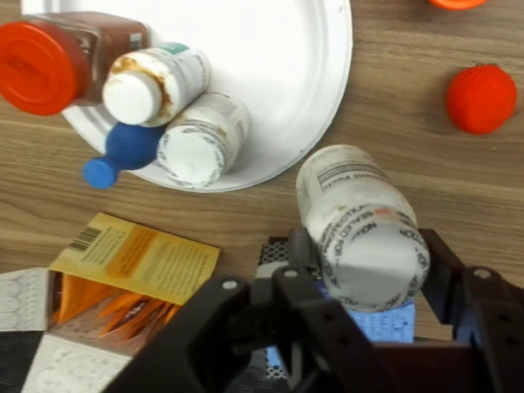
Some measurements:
- Could you tell me the width of the white pill bottle at (351, 183)?
A) 41mm
B) 29mm
C) 58mm
D) 21mm
- A)
- Using depth, how far is the white pill bottle at (351, 183) from the small blue bottle at (130, 146)?
A) 36mm
B) 70mm
C) 138mm
- C)
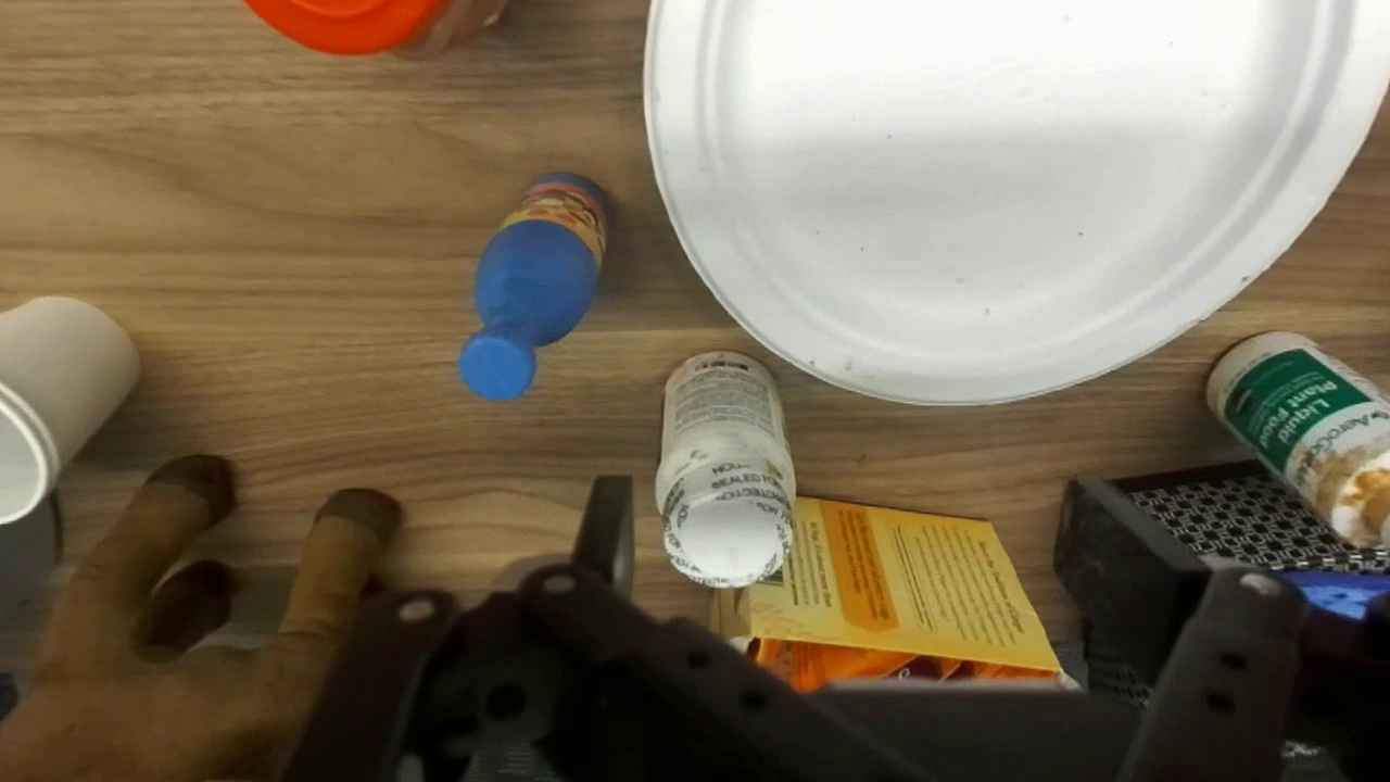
- Could you tell me the width of the white bottle at (723, 477)?
A) 43mm
B) 87mm
- A)
- Using depth, how far is the white bottle at (723, 477) from the blue bottle at (538, 277)?
A) 80mm
B) 53mm
- A)
